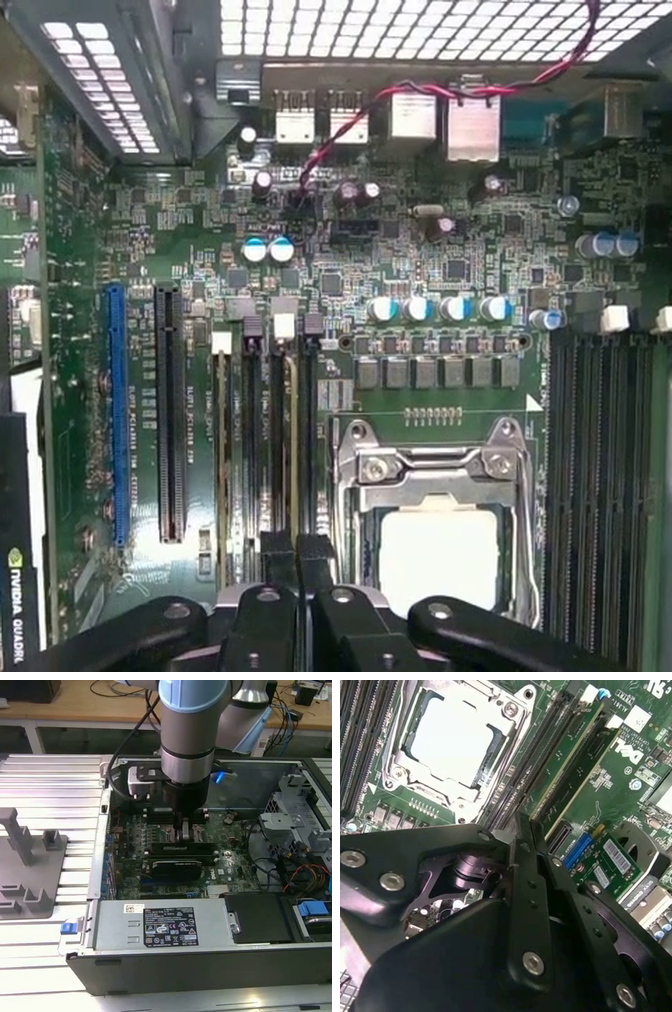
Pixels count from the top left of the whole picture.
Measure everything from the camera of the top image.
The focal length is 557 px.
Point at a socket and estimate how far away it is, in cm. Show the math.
Location: (438, 553)
Opposite edges: (353, 521), (532, 521)
Size in pixels = 532 − 353 = 179 px
Real size ≈ 6.6 cm
Depth = focal length × real size ÷ size in pixels = 557 × 6.6 ÷ 179 = 20.5 cm
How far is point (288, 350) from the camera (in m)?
0.20
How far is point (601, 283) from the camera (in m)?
0.20
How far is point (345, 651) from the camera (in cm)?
8.5
